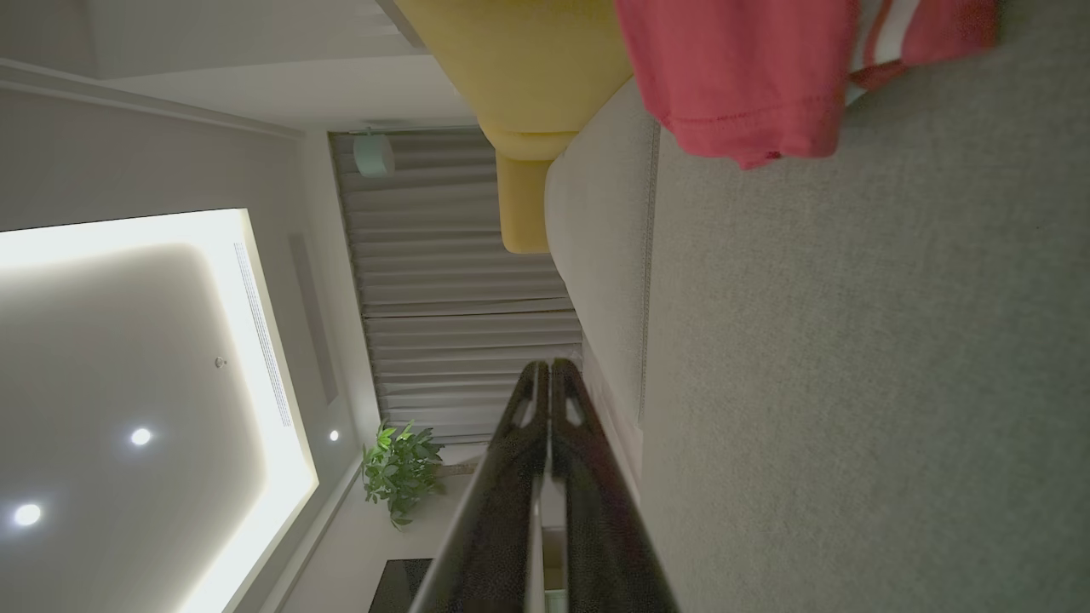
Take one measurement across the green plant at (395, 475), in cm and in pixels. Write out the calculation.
Actual span ≈ 66.8 cm
Opposite edges: (369, 501), (431, 442)
Span in the image = √((431 − 369)² + (501 − 442)²) = 86 px
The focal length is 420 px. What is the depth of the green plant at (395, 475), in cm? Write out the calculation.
Distance from the camera = focal length × actual span ÷ span in the image = 420 × 66.8 ÷ 86 = 326.2 cm
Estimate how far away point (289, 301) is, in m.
3.171
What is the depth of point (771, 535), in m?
0.196
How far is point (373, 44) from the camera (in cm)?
151.5
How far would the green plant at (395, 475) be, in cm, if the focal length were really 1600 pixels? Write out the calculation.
Distance from the camera = focal length × actual span ÷ span in the image = 1600 × 66.8 ÷ 86 = 1242.8 cm
